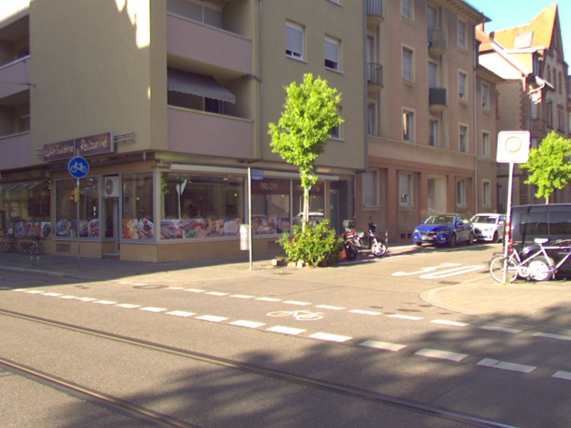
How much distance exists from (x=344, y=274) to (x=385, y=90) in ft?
49.6

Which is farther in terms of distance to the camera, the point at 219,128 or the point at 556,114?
the point at 556,114

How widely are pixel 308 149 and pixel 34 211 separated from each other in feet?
63.1

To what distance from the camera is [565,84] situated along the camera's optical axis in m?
52.8

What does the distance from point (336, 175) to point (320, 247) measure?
26.8 ft

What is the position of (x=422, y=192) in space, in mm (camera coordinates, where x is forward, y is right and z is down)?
(30713, 7356, -1134)

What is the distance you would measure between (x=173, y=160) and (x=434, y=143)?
19.9 meters

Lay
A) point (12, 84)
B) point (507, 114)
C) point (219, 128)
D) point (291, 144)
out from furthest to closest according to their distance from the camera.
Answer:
point (507, 114)
point (12, 84)
point (219, 128)
point (291, 144)

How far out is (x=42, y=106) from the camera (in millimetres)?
20324

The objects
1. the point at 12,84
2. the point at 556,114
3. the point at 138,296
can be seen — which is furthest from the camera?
the point at 556,114

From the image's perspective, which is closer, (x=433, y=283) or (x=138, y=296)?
(x=138, y=296)

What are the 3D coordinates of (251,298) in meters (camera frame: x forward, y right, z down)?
(10.16, -0.62, 1.48)

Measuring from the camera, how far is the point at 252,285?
12.5 metres

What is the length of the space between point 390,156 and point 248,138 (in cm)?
1084

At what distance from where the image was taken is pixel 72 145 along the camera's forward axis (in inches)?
721

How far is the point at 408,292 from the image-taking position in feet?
38.1

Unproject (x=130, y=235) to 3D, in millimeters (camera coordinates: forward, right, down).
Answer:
(18181, -4970, 662)

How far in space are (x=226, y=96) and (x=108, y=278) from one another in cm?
718

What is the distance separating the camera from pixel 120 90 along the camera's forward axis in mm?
17128

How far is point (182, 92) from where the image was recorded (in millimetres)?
17193

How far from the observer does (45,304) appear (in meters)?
10.0

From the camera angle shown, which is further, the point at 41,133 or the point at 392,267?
the point at 41,133

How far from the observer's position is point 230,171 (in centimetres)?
1885
